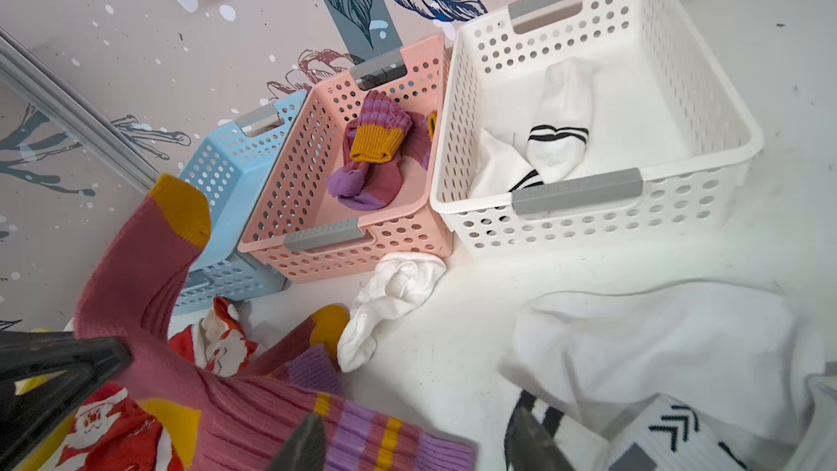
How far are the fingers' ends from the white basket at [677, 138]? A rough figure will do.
35 centimetres.
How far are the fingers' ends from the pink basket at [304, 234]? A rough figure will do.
26 centimetres.
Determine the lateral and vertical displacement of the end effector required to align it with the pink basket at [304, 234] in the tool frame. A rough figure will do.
Left 10 centimetres and down 7 centimetres.
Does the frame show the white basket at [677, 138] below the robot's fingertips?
No.
